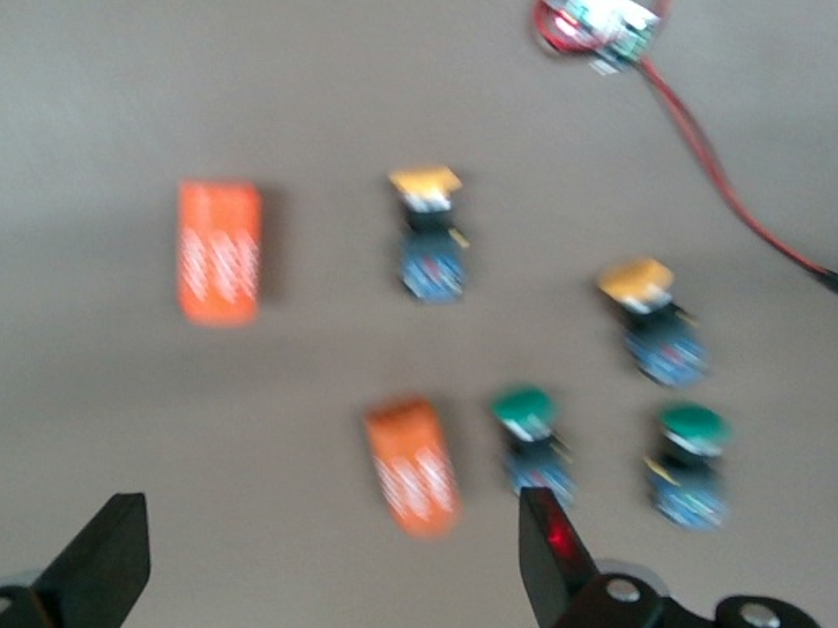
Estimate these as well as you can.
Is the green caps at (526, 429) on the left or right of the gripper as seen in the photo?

The green caps at (526, 429) lies to the gripper's right.

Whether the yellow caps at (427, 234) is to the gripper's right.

yes

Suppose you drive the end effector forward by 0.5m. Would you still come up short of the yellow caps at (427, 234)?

no

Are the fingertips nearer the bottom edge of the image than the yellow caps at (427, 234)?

Yes.

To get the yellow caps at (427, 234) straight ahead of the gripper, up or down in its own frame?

To aim directly at the yellow caps at (427, 234), the end effector must shift, in its own frame, up.

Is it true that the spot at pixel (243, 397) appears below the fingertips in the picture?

No.

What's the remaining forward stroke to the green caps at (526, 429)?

The approach-axis offset between the TCP and the green caps at (526, 429) is 24.2cm.

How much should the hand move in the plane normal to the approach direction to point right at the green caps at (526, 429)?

To center the green caps at (526, 429) on the tool axis, the gripper moves 10.8cm right and 6.5cm down.

